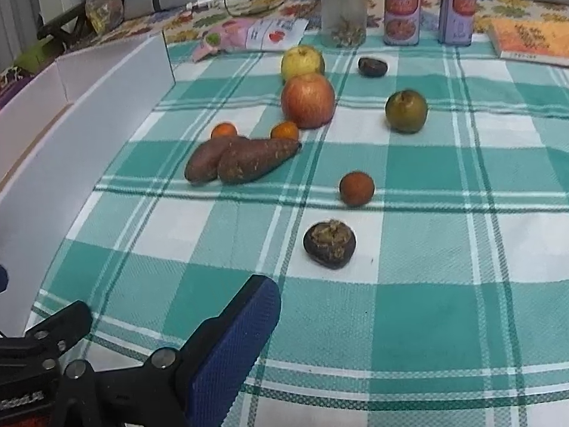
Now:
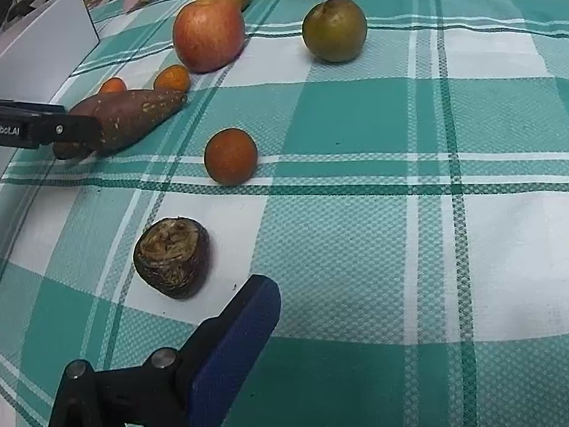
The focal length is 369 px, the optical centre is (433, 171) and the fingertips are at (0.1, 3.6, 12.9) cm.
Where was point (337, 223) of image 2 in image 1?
[428, 227]
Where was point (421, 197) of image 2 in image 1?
[474, 215]
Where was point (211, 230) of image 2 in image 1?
[348, 230]
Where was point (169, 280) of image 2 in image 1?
[335, 255]
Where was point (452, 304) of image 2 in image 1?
[497, 264]
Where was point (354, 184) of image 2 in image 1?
[435, 207]
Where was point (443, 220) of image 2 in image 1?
[487, 226]
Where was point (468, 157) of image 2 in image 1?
[497, 194]
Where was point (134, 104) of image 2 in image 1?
[266, 151]
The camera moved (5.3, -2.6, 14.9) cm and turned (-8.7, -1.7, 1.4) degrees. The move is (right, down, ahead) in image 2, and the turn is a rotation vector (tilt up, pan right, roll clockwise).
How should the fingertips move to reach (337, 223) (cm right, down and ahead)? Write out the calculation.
Same point in image 1: (428, 227)
Lens distortion: small
Without the rotation = (428, 227) rotated by (8.7, 1.7, -1.4) degrees = (440, 171)
Parallax in x = 440 - 337 = 103 px
Pixels from centre = 440 - 433 = 7 px
Depth = (focal length * move right - pixels from centre * move ahead) / parallax = (369 * 5.3 - 7 * 14.9) / 103 = (1955.7 - 104.3) / 103 = 1851.4 / 103 = 18.0 cm
Right of the camera ~ -4.9 cm
Down from the camera ~ 2.6 cm
From the fingertips = (right, down, depth) - fingertips = (-4.9, 2.6, 18.0) - (0.1, 3.6, 12.9) = (-5.0, -1.0, 5.1) cm
Would the fingertips close on that exact spot? no
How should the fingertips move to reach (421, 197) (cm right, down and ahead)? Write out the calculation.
Same point in image 1: (474, 215)
Lens distortion: small
Without the rotation = (474, 215) rotated by (8.7, 1.7, -1.4) degrees = (485, 158)
Parallax in x = 485 - 421 = 64 px
Pixels from centre = 485 - 433 = 52 px
Depth = (focal length * move right - pixels from centre * move ahead) / parallax = (369 * 5.3 - 52 * 14.9) / 64 = (1955.7 - 774.8) / 64 = 1180.9 / 64 = 18.5 cm
Right of the camera = (x - centre x) * depth / focal length = (421 - 433) * 18.5 / 369 = -0.6 cm
Down from the camera = (y - centre y) * depth / focal length = (197 - 171) * 18.5 / 369 = 1.3 cm
From the fingertips = (right, down, depth) - fingertips = (-0.6, 1.3, 18.5) - (0.1, 3.6, 12.9) = (-0.7, -2.3, 5.6) cm
Would the fingertips close on that exact spot? no
